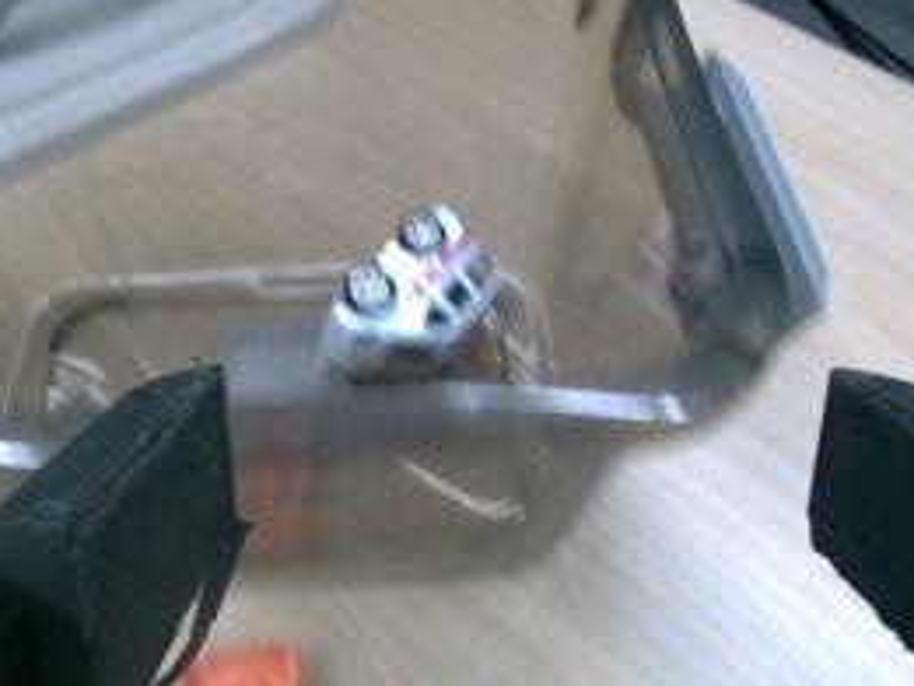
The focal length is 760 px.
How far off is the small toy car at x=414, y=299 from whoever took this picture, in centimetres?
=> 24.3 centimetres, roughly.
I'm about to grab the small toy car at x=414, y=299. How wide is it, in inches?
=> I'd say 1.7 inches.
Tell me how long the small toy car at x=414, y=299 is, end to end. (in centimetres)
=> I'd put the small toy car at x=414, y=299 at 6.2 centimetres.
